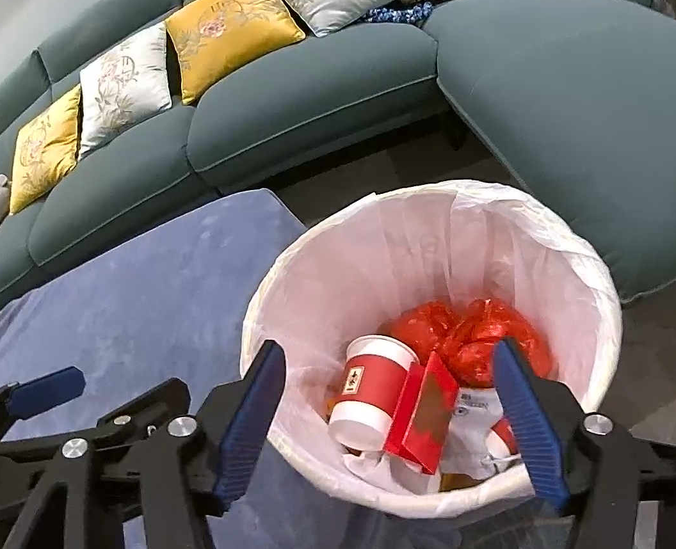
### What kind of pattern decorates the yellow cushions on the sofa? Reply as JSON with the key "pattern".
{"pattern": "floral"}

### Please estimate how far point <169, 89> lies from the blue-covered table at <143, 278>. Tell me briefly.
91.1cm or so.

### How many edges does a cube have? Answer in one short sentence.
A cube has twelve edges.

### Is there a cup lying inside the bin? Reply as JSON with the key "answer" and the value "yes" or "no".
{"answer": "yes"}

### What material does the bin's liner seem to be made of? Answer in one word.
Plastic

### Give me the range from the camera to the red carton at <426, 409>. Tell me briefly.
28.9cm, roughly.

